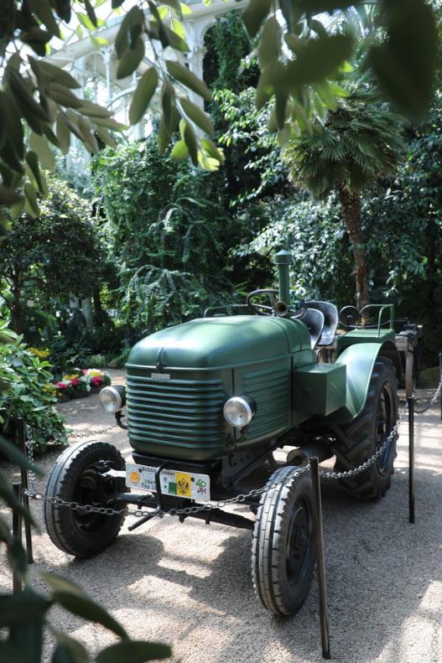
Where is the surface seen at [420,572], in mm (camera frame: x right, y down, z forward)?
(1166, 1406, 3610)

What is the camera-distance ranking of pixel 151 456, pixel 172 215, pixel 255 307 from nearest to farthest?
1. pixel 151 456
2. pixel 255 307
3. pixel 172 215

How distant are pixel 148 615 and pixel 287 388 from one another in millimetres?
1581

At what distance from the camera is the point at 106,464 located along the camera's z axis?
4.03 m

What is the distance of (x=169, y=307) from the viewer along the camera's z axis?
38.0 ft

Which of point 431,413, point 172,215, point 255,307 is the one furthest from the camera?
point 172,215

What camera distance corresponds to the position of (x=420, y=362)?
9.76m

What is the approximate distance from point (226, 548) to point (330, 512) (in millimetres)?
945

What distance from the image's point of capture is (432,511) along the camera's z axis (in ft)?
15.0

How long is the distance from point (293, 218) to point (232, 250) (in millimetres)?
1525

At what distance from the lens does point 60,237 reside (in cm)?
1023

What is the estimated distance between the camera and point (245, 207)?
527 inches

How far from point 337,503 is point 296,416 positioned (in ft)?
3.45

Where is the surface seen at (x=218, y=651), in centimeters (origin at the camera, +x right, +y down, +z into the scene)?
(-1, 151, 291)

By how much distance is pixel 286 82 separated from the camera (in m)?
0.42

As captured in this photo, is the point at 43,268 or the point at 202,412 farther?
the point at 43,268

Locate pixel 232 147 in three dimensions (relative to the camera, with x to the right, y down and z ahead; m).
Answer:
(0.26, -3.98, 13.51)

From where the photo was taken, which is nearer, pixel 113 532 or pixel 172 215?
pixel 113 532

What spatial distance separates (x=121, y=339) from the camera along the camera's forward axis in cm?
1425

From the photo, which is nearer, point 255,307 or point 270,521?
point 270,521

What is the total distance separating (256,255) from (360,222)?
4.86 metres

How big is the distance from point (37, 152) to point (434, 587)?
10.5 feet

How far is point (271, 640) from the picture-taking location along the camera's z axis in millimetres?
2980
